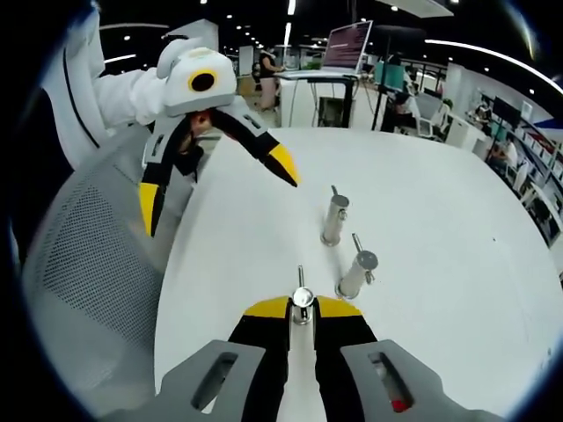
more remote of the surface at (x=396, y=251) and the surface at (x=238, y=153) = The surface at (x=238, y=153)
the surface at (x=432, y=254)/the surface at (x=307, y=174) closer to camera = The surface at (x=432, y=254)
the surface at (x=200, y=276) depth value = 7.6 inches
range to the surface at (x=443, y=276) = 7.2 inches
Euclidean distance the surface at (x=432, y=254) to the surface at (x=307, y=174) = 9.9 inches
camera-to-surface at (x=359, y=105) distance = 65.5 inches
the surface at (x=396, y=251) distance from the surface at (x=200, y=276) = 9.7 inches
